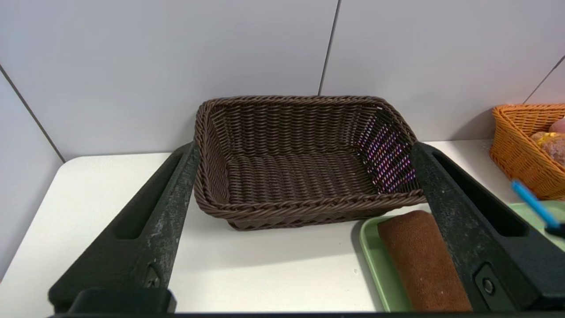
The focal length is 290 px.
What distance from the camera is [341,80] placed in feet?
1.42

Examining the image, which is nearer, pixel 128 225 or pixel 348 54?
pixel 128 225

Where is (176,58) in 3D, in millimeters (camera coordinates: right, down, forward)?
(-134, -127, 368)

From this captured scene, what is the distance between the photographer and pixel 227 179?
43.2cm

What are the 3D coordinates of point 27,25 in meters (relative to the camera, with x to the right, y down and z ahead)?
(-0.281, -0.146, 0.315)

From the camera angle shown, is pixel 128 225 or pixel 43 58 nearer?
pixel 128 225

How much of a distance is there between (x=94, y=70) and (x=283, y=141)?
10.97 inches

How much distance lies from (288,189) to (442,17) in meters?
0.32

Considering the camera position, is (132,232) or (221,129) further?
(221,129)

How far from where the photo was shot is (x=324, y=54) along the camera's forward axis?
397 mm

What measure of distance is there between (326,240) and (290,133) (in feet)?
0.57

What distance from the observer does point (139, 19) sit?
1.075ft

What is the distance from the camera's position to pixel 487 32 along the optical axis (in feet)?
1.35

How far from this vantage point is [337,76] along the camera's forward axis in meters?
0.42

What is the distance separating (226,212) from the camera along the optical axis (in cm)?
29.6

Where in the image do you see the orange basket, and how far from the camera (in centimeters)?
[523, 141], 46.2 centimeters

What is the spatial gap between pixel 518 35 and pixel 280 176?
16.42 inches

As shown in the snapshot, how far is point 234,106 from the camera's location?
16.47 inches
